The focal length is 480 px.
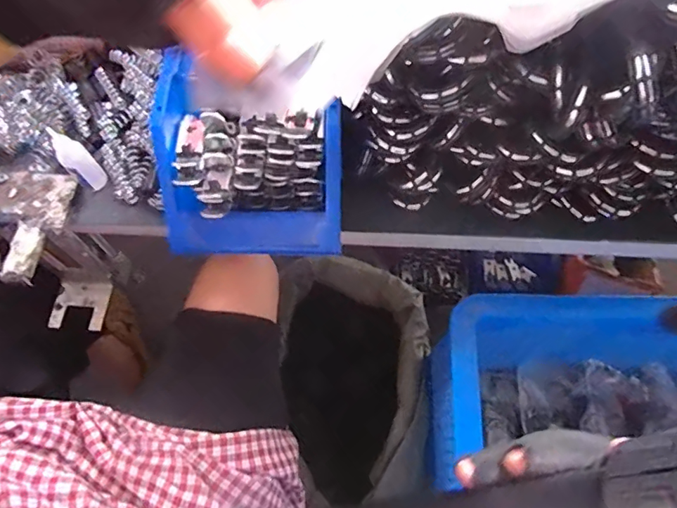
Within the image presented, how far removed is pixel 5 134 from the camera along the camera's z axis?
1.564 ft

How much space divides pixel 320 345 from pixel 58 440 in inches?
18.88

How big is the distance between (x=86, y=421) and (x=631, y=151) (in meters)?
0.54

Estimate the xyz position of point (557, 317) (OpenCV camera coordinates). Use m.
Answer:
(0.218, 0.064, 0.481)

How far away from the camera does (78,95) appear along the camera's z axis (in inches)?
19.41

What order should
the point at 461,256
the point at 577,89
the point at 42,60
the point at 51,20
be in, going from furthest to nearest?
the point at 461,256, the point at 42,60, the point at 577,89, the point at 51,20

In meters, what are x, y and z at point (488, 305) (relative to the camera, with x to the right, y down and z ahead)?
(0.154, 0.053, 0.491)

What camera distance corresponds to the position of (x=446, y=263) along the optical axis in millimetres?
950

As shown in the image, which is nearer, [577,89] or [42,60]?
[577,89]

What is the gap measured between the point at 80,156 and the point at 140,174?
0.184ft

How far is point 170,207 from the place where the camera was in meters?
0.40

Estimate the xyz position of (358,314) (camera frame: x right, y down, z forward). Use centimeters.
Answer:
(3.6, 11.2, 87.5)

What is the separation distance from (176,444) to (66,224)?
0.797 ft

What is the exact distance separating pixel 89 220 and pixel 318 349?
505 millimetres

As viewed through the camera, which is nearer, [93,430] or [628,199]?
[628,199]

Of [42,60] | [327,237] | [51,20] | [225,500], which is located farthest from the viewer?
[42,60]

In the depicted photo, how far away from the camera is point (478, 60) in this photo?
0.32 m

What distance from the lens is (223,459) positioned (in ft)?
1.52

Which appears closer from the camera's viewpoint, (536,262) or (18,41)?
(18,41)

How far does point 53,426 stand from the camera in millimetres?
466

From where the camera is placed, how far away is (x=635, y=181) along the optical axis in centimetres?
40.8

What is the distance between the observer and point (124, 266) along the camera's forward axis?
1.984ft

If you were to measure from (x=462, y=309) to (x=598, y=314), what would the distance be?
0.423ft
